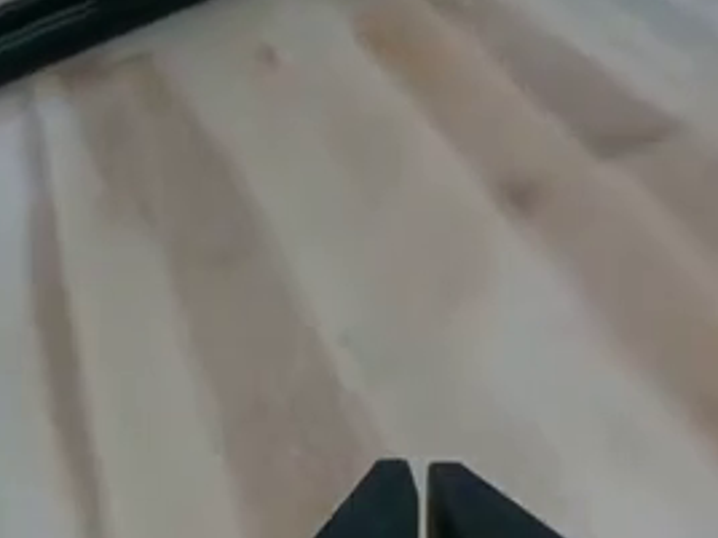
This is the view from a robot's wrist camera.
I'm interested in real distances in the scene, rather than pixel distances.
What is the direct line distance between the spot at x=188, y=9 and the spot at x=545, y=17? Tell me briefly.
roughly 0.225 m

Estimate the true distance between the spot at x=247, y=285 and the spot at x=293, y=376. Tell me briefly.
Looks like 0.056 m.

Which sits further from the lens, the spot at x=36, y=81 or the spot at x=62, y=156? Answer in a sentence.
My answer is the spot at x=36, y=81.

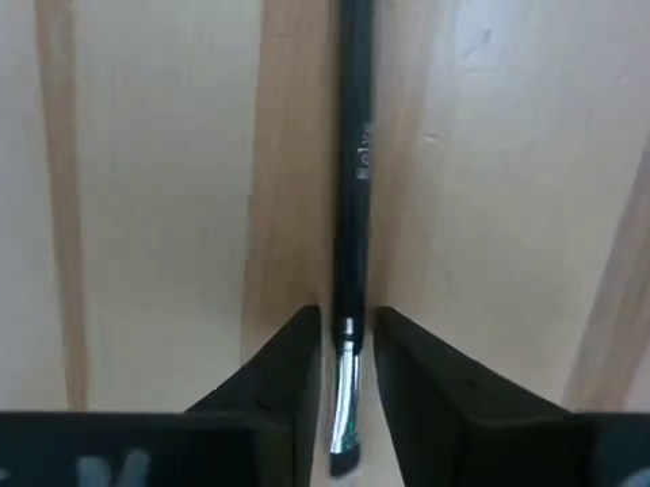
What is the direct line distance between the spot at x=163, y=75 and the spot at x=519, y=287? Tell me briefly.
roughly 0.093 m

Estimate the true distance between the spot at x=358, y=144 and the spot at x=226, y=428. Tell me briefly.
Looks like 0.069 m.

